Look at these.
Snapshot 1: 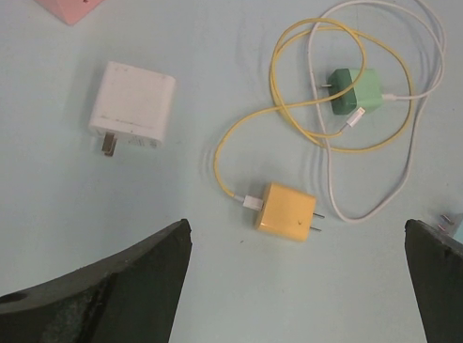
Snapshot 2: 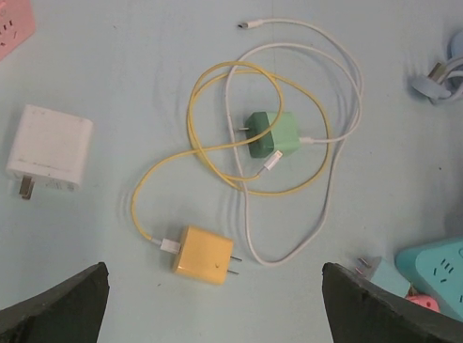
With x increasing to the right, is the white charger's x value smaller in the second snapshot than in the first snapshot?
Yes.

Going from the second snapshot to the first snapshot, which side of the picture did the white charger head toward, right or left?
Right.

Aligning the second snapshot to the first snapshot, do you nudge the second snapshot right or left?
Right.

